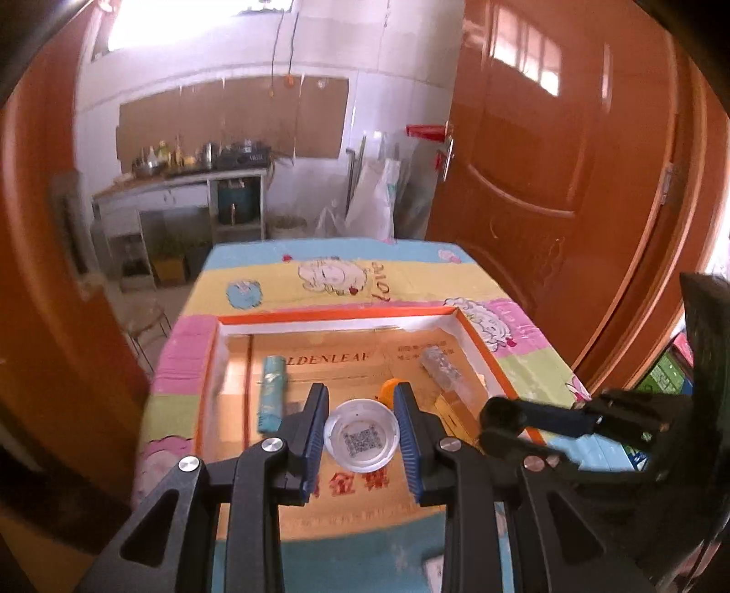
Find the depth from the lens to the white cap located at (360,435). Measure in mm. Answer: 111 millimetres, roughly.
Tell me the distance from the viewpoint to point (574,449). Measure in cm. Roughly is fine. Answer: It's 23 centimetres away.
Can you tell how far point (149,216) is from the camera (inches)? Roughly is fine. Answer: I'd say 52 inches.
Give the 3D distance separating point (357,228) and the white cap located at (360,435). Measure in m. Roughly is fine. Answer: I'd say 1.57 metres.
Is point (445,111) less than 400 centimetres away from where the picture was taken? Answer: yep
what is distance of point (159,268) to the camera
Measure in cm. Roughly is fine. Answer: 150 centimetres.
